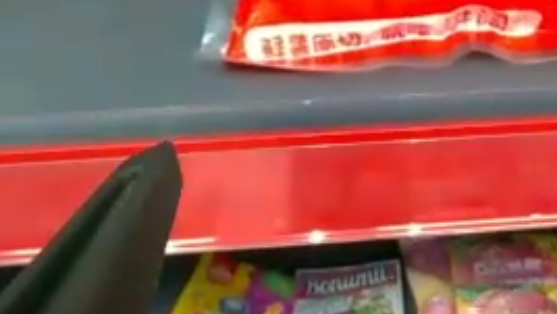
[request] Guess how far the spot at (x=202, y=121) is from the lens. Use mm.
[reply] Around 236 millimeters
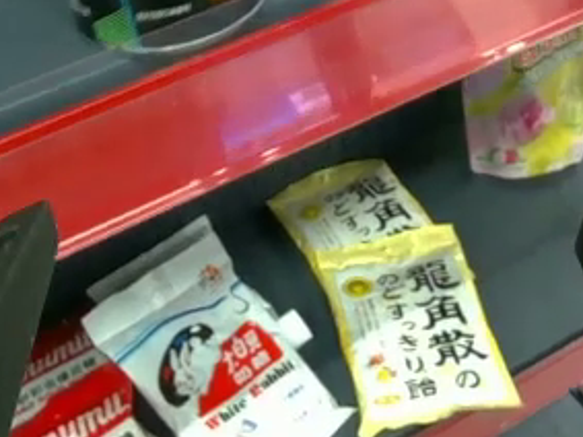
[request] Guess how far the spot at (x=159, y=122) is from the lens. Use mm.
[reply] Around 208 millimeters
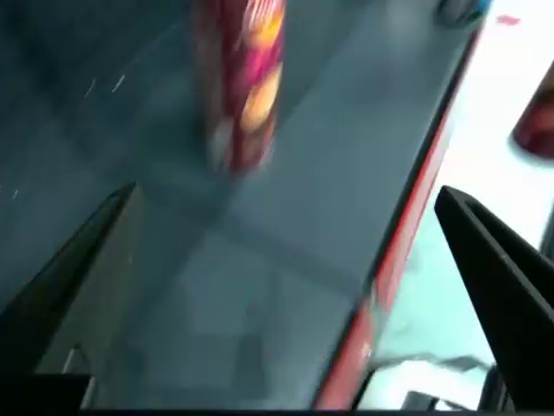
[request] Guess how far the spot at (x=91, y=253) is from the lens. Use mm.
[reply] Around 92 millimeters
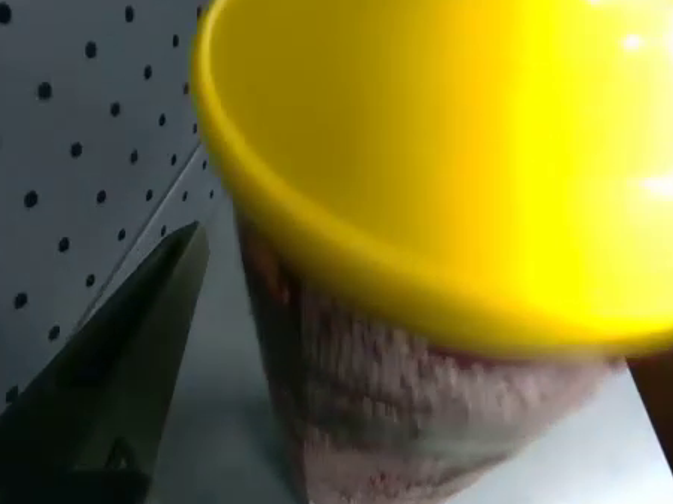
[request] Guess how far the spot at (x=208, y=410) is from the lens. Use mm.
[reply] Around 237 millimeters
